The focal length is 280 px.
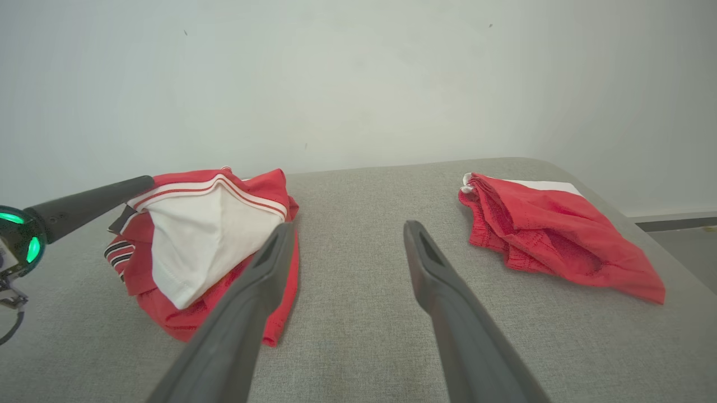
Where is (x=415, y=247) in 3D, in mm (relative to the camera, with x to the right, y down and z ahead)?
(19, 9, 93)

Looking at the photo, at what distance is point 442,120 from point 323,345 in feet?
1.736

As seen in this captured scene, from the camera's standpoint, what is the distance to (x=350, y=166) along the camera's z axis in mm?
653

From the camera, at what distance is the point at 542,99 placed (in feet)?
1.834

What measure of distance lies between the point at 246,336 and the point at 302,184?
397 millimetres

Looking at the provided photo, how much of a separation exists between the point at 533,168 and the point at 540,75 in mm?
231

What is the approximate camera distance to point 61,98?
22.20 inches

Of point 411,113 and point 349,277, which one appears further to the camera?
point 411,113

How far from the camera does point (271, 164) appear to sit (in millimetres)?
651

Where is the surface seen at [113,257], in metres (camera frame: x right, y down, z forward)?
(-0.238, 0.035, 0.253)

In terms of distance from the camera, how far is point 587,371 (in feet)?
0.645

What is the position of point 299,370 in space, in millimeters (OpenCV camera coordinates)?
(-48, 120, 214)

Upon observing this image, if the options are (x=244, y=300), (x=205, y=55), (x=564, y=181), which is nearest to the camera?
(x=244, y=300)

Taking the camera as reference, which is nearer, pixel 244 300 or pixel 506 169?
pixel 244 300

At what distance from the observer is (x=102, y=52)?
1.692 ft

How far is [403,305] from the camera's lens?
0.814 feet

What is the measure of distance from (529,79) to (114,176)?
1.000 meters

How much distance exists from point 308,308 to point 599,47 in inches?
27.71

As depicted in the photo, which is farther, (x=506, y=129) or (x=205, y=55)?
(x=506, y=129)

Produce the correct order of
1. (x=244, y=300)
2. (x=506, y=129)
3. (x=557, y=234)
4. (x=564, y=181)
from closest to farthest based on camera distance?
(x=244, y=300)
(x=557, y=234)
(x=564, y=181)
(x=506, y=129)

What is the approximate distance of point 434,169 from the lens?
0.464 m

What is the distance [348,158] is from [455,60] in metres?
0.295

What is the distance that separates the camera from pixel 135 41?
19.90 inches
